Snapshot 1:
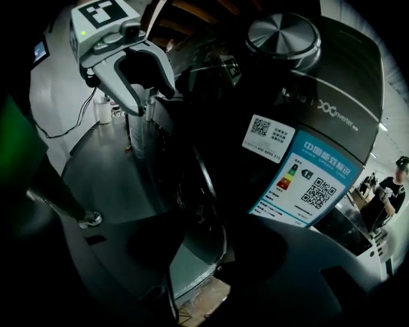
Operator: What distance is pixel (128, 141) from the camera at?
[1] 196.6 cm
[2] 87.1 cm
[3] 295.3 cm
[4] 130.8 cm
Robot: 4
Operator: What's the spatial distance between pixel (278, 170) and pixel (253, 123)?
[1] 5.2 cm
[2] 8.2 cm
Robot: 1
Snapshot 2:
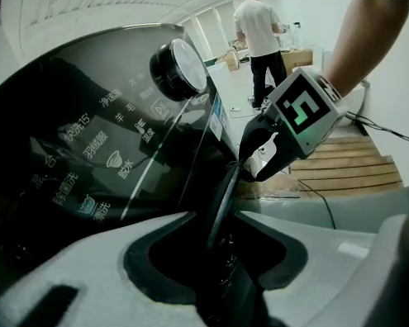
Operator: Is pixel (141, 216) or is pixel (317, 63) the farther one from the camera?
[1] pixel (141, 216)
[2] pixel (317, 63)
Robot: 2
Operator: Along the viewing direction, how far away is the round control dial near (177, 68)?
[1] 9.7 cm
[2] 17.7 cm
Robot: 1
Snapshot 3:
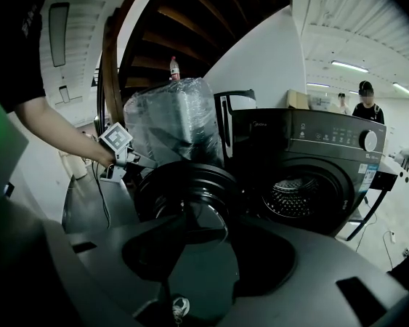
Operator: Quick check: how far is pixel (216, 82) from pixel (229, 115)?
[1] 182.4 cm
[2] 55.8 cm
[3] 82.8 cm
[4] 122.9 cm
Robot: 3
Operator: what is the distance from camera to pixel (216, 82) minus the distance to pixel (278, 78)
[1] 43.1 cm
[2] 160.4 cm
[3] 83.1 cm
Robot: 1
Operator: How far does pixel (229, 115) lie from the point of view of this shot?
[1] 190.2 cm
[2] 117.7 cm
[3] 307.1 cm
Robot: 2
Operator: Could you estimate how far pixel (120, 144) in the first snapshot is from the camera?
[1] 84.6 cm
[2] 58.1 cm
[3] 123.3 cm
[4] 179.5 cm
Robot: 3
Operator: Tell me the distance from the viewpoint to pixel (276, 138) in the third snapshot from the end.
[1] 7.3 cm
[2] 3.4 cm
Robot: 1
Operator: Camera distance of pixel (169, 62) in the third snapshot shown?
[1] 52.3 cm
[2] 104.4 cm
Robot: 2
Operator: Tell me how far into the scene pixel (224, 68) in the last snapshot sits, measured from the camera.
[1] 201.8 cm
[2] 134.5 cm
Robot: 2
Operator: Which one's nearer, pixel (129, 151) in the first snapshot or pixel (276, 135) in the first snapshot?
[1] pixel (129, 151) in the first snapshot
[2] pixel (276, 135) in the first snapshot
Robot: 2
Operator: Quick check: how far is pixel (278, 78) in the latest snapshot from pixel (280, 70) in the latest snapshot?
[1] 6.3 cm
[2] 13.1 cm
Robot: 2
